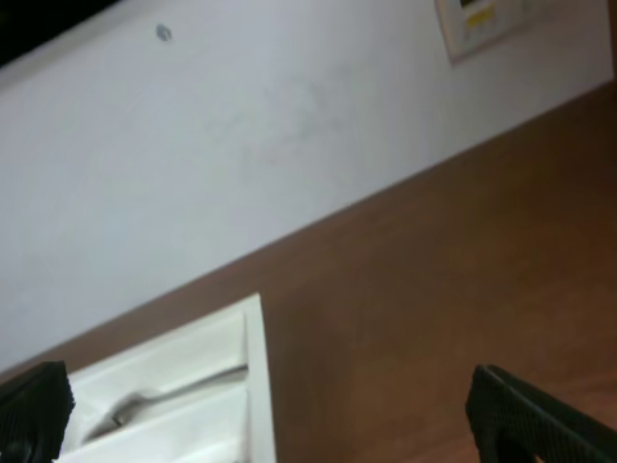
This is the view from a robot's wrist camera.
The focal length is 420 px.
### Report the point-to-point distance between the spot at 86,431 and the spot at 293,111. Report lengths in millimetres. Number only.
476

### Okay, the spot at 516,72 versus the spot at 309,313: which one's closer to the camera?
spot at 309,313

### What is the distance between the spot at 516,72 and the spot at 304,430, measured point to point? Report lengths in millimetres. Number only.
571

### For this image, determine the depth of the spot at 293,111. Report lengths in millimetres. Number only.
588

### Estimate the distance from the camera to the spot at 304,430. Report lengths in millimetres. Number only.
346

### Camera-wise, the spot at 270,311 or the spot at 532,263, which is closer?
spot at 532,263

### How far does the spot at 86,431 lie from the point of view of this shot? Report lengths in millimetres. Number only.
437

